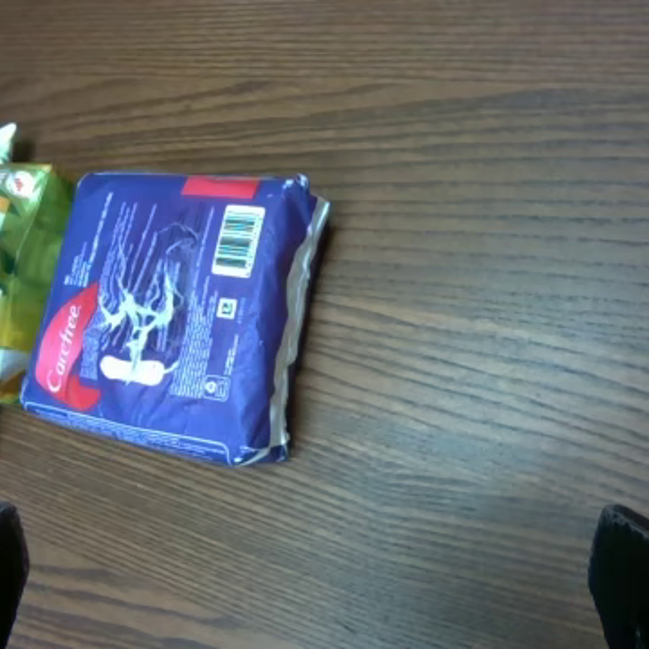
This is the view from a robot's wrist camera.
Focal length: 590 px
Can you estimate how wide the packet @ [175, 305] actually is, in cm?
Close to 12.3 centimeters.
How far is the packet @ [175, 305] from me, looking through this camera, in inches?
The packet @ [175, 305] sits about 10.1 inches away.
